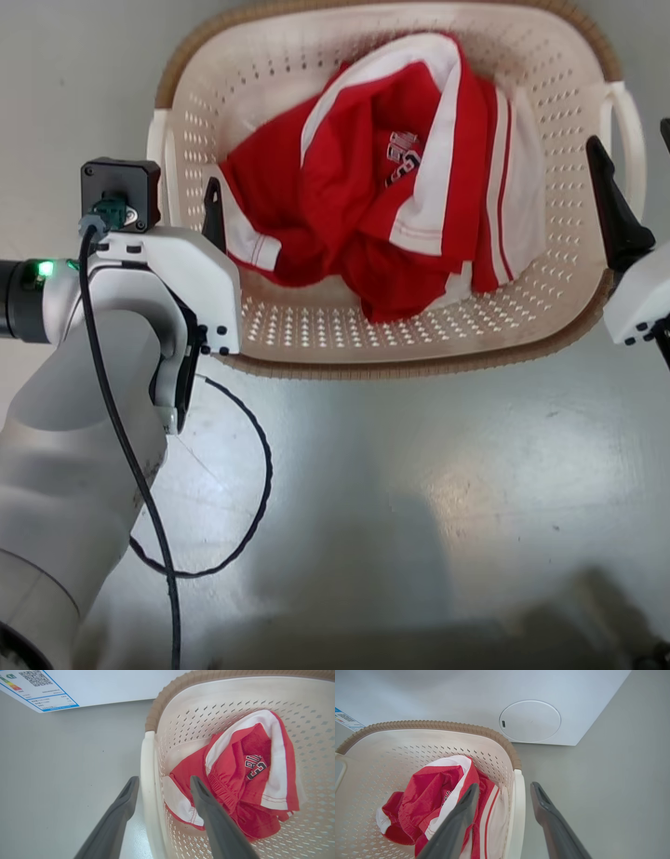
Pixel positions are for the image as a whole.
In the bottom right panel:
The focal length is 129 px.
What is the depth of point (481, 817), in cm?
22.4
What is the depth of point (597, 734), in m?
0.298
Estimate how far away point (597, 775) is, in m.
0.268
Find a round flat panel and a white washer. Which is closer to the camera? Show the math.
Round flat panel: pixel (530, 721), depth ≈ 23.7 cm
White washer: pixel (440, 696), depth ≈ 21.2 cm
Comparison: 21.2 < 23.7
Closer to the camera: white washer
